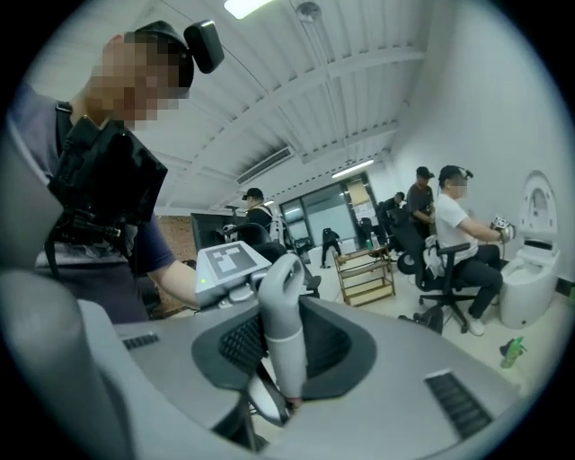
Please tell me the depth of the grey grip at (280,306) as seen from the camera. Around 7 cm
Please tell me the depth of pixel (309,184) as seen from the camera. Around 476 cm
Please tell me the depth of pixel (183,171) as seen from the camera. Around 232 cm
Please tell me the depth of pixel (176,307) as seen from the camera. Around 249 cm
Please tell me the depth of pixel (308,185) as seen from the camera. Around 477 cm
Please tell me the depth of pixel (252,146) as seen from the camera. Around 237 cm
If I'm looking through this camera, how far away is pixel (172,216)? Around 315 cm
